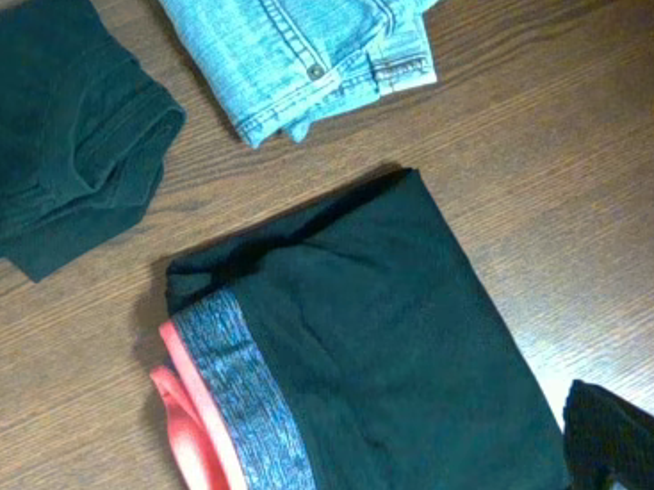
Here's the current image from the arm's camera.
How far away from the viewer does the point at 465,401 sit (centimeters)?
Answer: around 35.2 cm
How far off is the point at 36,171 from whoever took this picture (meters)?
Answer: around 0.307 m
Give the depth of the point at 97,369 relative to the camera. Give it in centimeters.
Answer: around 33.3 cm
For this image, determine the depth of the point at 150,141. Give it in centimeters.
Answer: around 33.6 cm
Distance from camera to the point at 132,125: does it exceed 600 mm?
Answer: no
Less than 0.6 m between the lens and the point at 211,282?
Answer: yes
